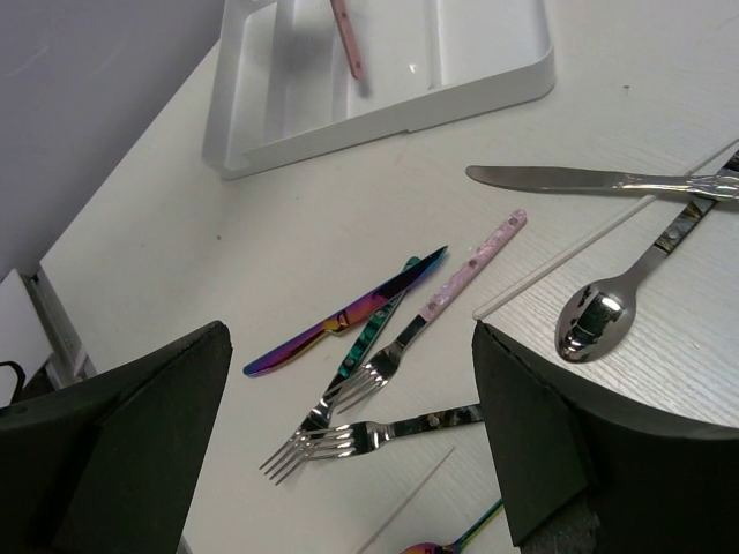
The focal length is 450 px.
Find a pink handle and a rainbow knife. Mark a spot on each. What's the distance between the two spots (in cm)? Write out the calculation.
Pink handle: pixel (506, 231), depth ~ 35.4 cm
Rainbow knife: pixel (375, 299), depth ~ 38.0 cm
Offset across the image ~ 11.5 cm
Depth offset = 38.0 - 35.4 = 2.6 cm
Straight-line distance = sqrt(offset across the image**2 + depth offset**2) = sqrt(11.5**2 + 2.6**2) = 11.8 cm
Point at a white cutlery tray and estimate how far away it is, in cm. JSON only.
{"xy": [442, 60], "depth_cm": 43.8}
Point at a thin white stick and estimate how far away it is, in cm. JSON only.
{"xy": [413, 491], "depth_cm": 32.8}
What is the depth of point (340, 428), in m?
0.365
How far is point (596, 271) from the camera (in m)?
0.325
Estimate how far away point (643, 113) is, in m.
0.347
